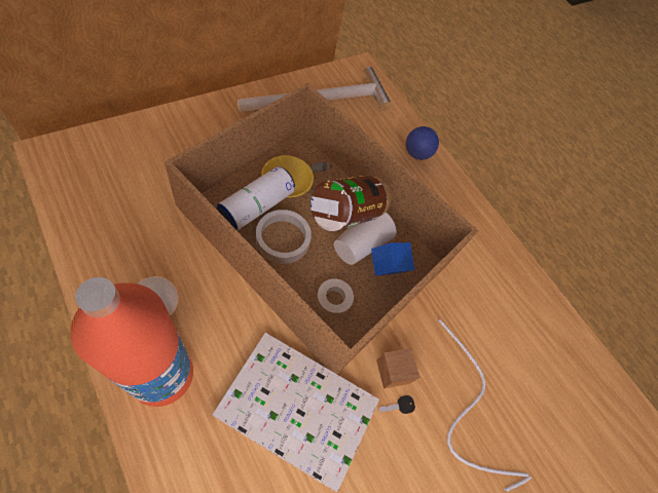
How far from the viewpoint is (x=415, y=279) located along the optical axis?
76.3 cm

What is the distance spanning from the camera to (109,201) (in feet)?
2.433

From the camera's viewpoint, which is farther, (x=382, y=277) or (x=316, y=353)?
(x=382, y=277)

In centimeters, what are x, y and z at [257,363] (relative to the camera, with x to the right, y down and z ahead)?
(-10.4, 17.1, 63.2)

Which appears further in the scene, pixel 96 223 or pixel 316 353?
pixel 96 223

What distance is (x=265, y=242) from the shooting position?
0.749m

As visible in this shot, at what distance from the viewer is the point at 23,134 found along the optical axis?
91.9 centimetres

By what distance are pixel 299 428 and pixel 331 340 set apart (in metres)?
0.138

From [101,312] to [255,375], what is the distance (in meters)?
0.310

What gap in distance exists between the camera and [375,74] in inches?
38.20

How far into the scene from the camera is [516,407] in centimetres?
68.6

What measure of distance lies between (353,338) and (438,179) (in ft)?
1.282

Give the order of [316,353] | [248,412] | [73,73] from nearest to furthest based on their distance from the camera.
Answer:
[248,412] < [316,353] < [73,73]

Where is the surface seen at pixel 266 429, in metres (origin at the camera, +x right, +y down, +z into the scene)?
(-0.085, 0.251, 0.592)

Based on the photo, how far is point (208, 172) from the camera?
2.439ft

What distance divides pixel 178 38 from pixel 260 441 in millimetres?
813

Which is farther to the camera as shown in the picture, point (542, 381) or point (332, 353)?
point (542, 381)

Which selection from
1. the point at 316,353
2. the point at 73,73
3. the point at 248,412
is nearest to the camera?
the point at 248,412

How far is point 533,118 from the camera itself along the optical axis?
6.545 ft

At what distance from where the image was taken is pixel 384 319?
59.1cm

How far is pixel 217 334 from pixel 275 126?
0.385 metres

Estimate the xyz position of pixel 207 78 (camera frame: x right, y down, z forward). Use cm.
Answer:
(-29.4, -40.5, 104.2)

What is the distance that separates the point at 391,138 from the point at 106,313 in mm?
704
